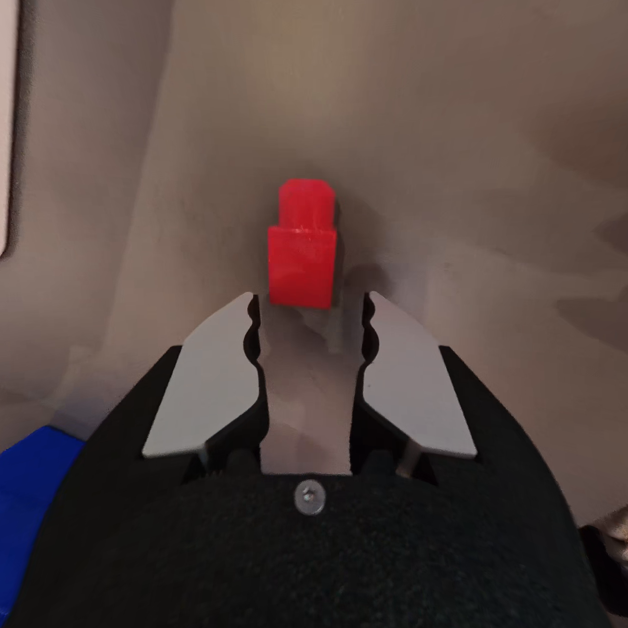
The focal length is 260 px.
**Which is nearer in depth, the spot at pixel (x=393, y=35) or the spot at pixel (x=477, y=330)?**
the spot at pixel (x=393, y=35)

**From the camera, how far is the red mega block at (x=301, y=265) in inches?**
4.9 in

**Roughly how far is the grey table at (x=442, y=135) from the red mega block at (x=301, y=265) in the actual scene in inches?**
3.5 in

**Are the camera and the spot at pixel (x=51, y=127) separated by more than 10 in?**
no

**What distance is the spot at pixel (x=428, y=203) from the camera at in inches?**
5.3 in

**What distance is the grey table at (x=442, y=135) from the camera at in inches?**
4.8 in

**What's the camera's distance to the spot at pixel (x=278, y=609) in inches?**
1.5 in

